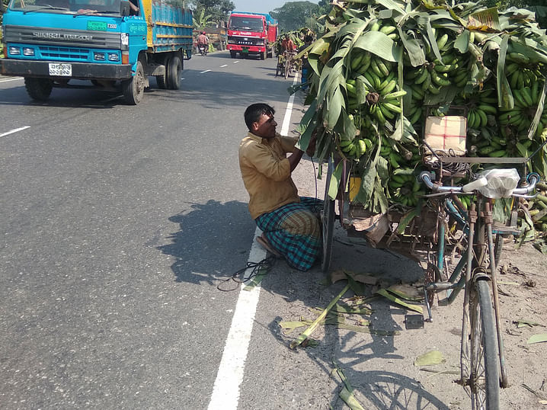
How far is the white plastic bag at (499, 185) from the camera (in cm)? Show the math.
Endpoints: (482, 176), (519, 177)
Real size ≈ 17.6 cm
Apparent size = sqrt((519 - 482)^2 + (177 - 176)^2) = 37 px
Focal length ≈ 560 px
Distance = focal length * real size / apparent size = 560 * 17.6 / 37 = 266.4 cm
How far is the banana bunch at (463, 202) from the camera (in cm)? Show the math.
Endpoints: (452, 199), (471, 199)
Real size ≈ 12.1 cm
Apparent size = 471 - 452 = 19 px
Distance = focal length * real size / apparent size = 560 * 12.1 / 19 = 356.6 cm
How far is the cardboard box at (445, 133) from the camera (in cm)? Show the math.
Endpoints: (424, 135), (466, 135)
Real size ≈ 27.4 cm
Apparent size = 466 - 424 = 42 px
Distance = focal length * real size / apparent size = 560 * 27.4 / 42 = 365.3 cm
